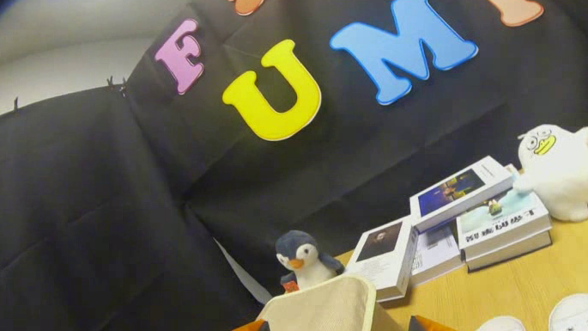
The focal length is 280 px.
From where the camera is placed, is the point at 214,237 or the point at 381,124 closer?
the point at 381,124

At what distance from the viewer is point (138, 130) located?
127.2 centimetres

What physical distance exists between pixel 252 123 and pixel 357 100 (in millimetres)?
392

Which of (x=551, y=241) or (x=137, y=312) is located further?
(x=137, y=312)

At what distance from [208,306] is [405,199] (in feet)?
3.008

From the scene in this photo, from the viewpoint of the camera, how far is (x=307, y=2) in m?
0.815

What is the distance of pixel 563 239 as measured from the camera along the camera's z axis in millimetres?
292

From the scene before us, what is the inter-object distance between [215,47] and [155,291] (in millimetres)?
1091

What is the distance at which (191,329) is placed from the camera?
0.866 metres

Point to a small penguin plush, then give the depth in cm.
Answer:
[306, 257], 62.7 cm

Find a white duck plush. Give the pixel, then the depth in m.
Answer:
(563, 168), 0.309 m

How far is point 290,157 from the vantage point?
998mm

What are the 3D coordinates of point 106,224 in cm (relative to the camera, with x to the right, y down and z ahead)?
(-73.0, 21.3, 88.9)

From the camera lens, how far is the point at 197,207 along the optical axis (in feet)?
4.156

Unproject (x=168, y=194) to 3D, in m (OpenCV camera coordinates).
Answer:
(-0.584, 0.130, 1.212)

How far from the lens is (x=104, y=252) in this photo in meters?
0.815

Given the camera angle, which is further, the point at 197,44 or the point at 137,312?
the point at 197,44

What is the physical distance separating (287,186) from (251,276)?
62.6 cm

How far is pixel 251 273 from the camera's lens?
1.287 m
